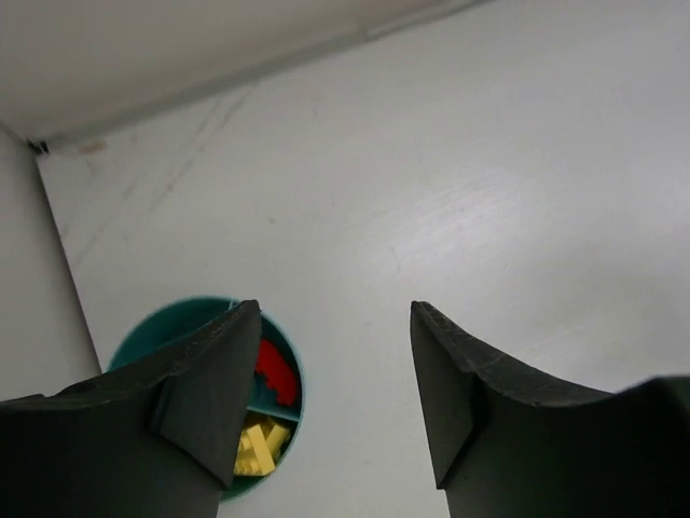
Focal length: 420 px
[request] Measuring x from the photo's centre, increasing to the left, is the teal bowl at (163, 319)'s horizontal error negative or positive?
[reply] positive
[request] If this photo were printed across a two-page spread, which page would the teal bowl at (163, 319) be on, left or right?
[reply] left
[request] To line up the gripper with the red brick at (277, 372), which way, left or right, should the gripper be moved in the camera's view?
[reply] left
